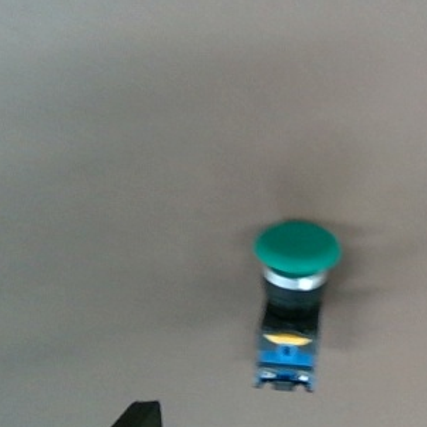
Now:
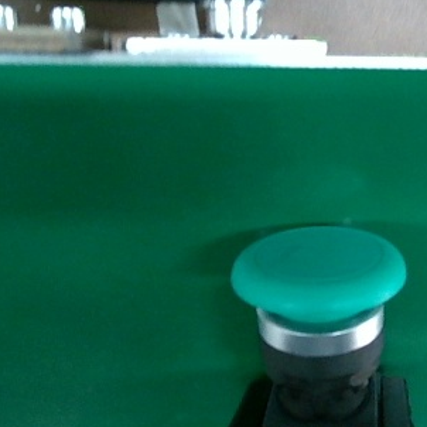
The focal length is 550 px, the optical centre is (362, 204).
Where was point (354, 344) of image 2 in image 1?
moved
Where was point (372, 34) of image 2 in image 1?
out of view
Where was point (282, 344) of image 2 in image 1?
moved
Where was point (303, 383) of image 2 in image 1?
moved
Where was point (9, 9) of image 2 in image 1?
out of view
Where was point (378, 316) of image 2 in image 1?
moved
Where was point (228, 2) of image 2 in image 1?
out of view
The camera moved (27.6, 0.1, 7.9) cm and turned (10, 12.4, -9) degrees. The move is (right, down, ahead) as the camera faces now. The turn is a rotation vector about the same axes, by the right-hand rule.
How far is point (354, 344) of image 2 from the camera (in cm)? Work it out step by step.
In image 1: it moved, so can't triangulate
Depth ≈ 11.9 cm
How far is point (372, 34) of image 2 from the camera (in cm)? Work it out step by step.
In image 1: out of view, so can't triangulate
Depth ≈ 20.1 cm
